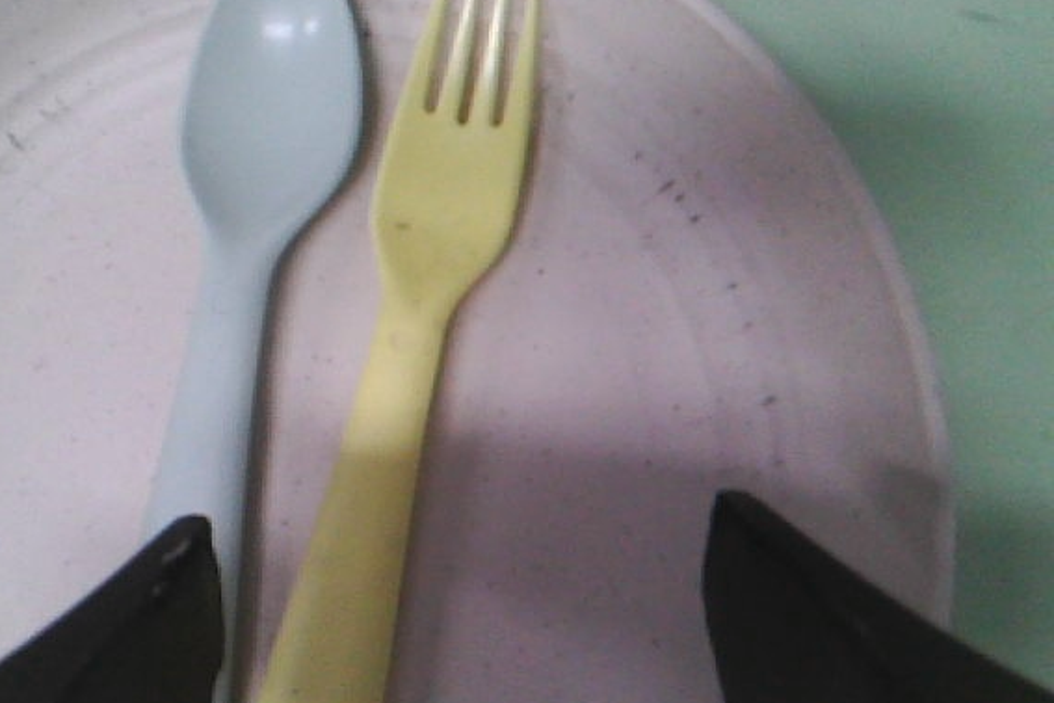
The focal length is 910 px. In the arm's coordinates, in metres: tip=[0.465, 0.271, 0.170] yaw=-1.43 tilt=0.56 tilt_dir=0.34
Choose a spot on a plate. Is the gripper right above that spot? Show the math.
Plate: at (692, 326)
Where the gripper would land: (505, 553)
Gap right in the image ≈ 0.034 m
Gap up in the image ≈ 0.039 m
Image right, in the arm's axes = (cos(yaw), sin(yaw)) = (cos(-1.43), sin(-1.43)) = (0.140, -0.990)
Image up, in the arm's axes = (-sin(yaw), cos(yaw)) = (0.990, 0.140)
Move = gap right · image right + gap up · image up = 0.034 · (0.140, -0.990) + 0.039 · (0.990, 0.140) = (0.043, -0.028) m
Goal = tip + move = (0.465, 0.271) + (0.043, -0.028) = (0.508, 0.243) m
Distance to move = √(0.043² + (-0.028)²) = 0.051 m
Lined up (within 0.02 m)? 0.051 ≥ 0.02, so no
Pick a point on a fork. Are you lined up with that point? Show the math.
Fork: at (456, 149)
Where the gripper would land: (505, 553)
Gap right in the image ≈ -0.006 m
Gap up in the image ≈ 0.070 m
Image right, in the arm's axes = (cos(yaw), sin(yaw)) = (cos(-1.43), sin(-1.43)) = (0.140, -0.990)
Image up, in the arm's axes = (-sin(yaw), cos(yaw)) = (0.990, 0.140)
Move = gap right · image right + gap up · image up = -0.006 · (0.140, -0.990) + 0.070 · (0.990, 0.140) = (0.068, 0.016) m
Goal = tip + move = (0.465, 0.271) + (0.068, 0.016) = (0.533, 0.287) m
Distance to move = √(0.068² + 0.016²) = 0.070 m
Lined up (within 0.02 m)? 0.070 ≥ 0.02, so no
